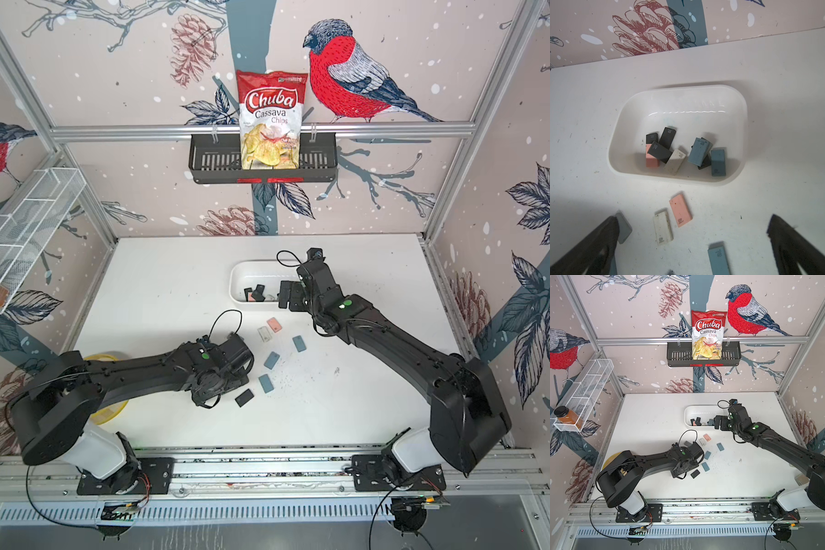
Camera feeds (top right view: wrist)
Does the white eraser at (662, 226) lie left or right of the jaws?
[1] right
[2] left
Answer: [2] left
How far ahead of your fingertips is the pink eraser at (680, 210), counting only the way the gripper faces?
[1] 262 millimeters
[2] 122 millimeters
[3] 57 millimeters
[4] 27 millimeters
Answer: [2] 122 millimeters
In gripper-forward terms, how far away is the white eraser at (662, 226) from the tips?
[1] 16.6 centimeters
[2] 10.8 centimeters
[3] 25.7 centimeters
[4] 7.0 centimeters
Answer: [2] 10.8 centimeters
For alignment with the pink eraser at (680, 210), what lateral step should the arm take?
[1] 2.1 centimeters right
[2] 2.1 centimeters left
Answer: [2] 2.1 centimeters left
